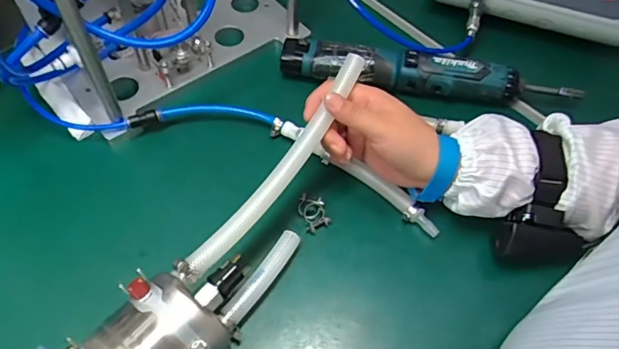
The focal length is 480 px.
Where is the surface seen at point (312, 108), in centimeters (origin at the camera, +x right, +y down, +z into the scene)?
(0.3, -5.8, 42.0)

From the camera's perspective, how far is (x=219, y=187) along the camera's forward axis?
0.492 meters

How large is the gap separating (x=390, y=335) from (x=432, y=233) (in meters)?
0.101

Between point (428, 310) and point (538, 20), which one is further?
point (538, 20)

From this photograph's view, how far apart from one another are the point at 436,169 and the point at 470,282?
0.113 metres

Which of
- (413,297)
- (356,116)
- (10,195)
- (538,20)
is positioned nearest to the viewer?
(356,116)

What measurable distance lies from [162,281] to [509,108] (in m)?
0.406

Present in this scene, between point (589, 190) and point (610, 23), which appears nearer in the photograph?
point (589, 190)

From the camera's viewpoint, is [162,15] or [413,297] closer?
[413,297]

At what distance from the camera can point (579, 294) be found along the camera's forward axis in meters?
0.334

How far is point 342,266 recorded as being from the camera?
44.2cm

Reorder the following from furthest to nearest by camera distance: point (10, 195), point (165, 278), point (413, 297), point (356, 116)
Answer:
point (10, 195) → point (413, 297) → point (356, 116) → point (165, 278)

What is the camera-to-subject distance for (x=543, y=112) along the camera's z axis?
538 mm

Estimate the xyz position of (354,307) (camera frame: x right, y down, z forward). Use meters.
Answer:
(0.040, 0.117, 0.423)

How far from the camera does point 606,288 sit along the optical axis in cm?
32.2

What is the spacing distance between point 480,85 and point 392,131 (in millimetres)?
172

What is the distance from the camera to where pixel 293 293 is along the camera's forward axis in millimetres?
425

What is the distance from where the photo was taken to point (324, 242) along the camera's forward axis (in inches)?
17.74

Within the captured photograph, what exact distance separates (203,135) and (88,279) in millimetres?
179

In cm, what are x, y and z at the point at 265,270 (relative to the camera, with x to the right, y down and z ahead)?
(-3.8, 8.2, 41.0)

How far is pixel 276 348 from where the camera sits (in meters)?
0.397

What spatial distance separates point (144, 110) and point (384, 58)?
267 mm

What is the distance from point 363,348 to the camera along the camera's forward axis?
0.405m
